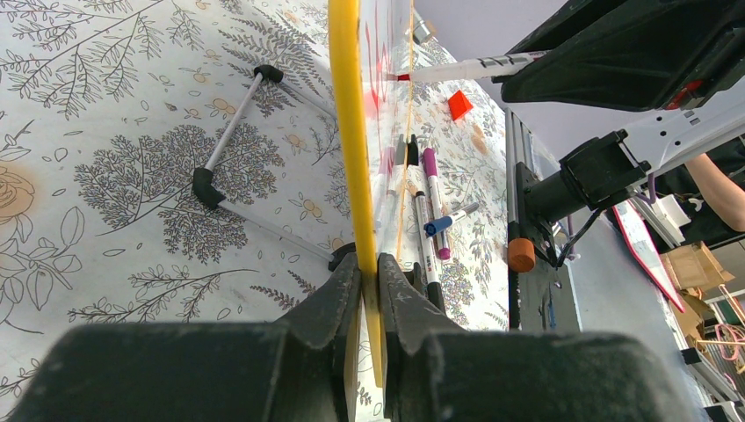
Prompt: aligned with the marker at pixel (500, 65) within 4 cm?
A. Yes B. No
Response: B. No

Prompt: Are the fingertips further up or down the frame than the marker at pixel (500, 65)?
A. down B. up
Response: A. down

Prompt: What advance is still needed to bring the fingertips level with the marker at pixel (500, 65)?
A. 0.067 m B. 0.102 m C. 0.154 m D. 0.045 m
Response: B. 0.102 m

